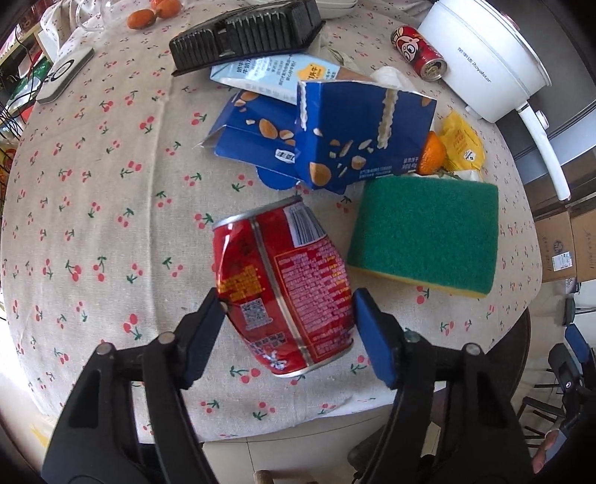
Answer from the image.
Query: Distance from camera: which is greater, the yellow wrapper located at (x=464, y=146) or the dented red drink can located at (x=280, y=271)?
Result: The yellow wrapper.
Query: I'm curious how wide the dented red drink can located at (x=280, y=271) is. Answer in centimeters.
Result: 6.0 cm.
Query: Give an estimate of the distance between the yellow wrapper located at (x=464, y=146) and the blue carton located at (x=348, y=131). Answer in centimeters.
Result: 18.9 cm.
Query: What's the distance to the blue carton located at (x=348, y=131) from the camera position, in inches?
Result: 4.0 in.
